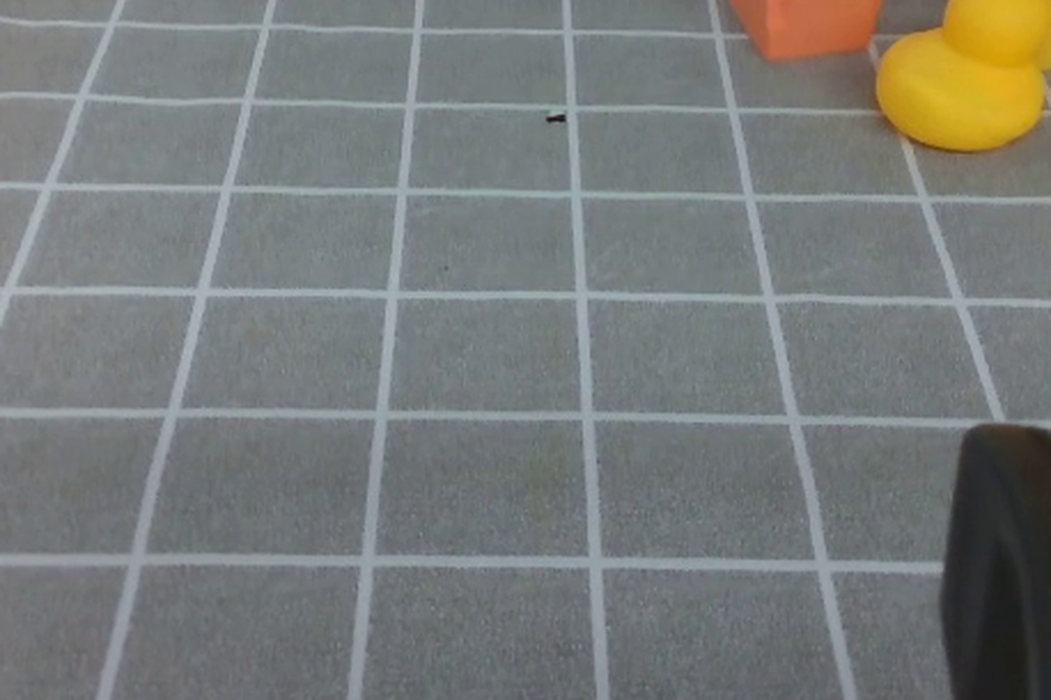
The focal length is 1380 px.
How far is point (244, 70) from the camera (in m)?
0.44
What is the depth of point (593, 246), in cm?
38.1
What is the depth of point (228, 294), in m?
0.36
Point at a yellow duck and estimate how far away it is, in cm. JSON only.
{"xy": [958, 88], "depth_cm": 40.4}
